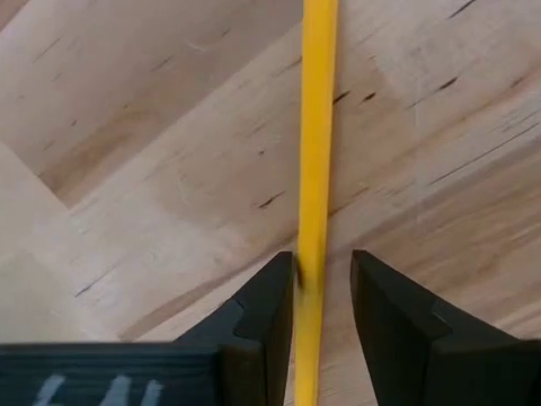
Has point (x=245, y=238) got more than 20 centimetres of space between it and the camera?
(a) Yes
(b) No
(b) No
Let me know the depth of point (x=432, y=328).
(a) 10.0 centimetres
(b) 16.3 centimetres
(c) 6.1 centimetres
(c) 6.1 centimetres
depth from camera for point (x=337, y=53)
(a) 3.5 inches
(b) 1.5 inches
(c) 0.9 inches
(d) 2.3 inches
(a) 3.5 inches
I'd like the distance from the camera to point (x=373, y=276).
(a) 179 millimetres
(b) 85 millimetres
(b) 85 millimetres
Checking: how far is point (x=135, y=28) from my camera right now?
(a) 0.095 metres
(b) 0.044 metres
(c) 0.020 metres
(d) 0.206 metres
(a) 0.095 metres
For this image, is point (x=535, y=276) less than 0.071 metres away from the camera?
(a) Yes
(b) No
(b) No
